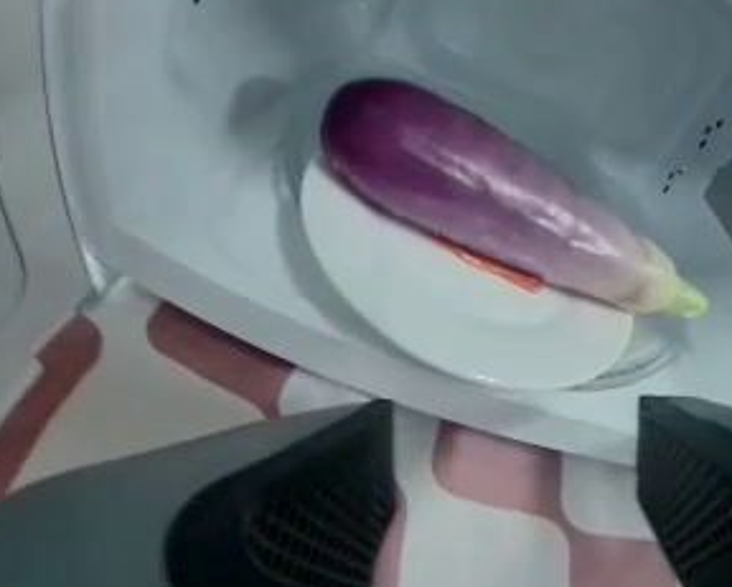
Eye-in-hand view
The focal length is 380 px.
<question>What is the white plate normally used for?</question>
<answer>It is normally used for holding or serving food.</answer>
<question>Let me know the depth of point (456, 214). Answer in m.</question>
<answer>Estimated at 0.130 m.</answer>
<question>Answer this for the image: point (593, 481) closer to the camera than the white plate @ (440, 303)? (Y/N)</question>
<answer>N</answer>
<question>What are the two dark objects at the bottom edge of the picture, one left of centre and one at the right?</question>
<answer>The gripper's fingers.</answer>
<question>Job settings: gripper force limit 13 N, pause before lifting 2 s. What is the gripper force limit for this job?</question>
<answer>13 N</answer>
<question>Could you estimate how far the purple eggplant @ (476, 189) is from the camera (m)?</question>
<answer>Roughly 0.121 m from the viewpoint.</answer>
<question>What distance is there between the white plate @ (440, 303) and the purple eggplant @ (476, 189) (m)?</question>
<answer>I get 0.044 m.</answer>
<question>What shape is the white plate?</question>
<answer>The white plate is round.</answer>
